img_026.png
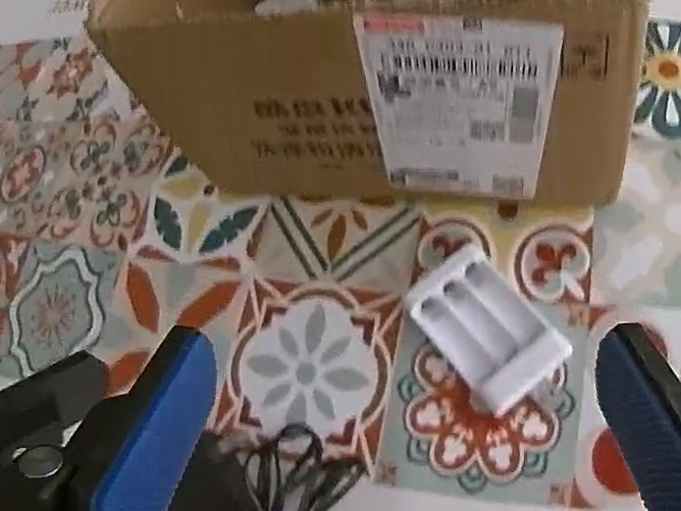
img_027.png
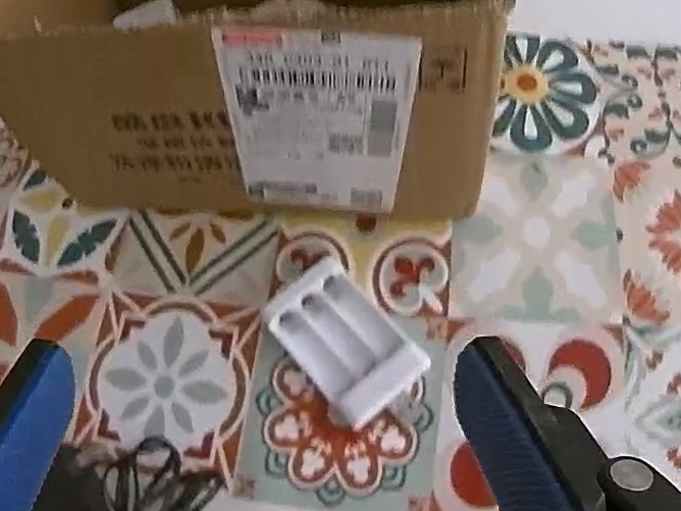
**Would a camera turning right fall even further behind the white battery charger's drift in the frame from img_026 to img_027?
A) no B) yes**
B)

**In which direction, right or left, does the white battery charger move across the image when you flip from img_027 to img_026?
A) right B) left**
A)

